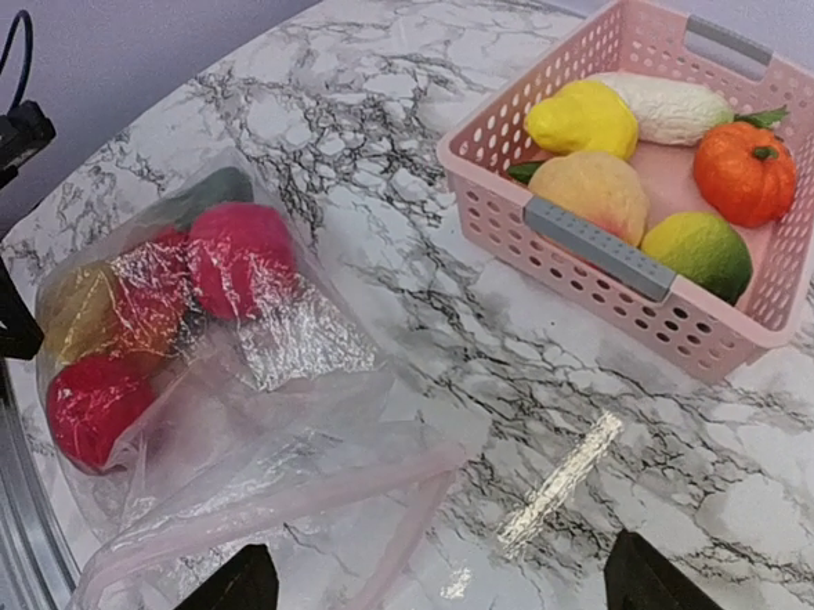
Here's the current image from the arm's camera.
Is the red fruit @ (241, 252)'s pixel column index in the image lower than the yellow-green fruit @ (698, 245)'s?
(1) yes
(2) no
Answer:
(1) yes
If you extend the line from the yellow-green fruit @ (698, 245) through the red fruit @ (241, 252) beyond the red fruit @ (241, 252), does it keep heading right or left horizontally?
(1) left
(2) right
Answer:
(1) left
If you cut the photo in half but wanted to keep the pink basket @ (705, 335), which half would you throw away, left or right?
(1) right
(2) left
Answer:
(2) left
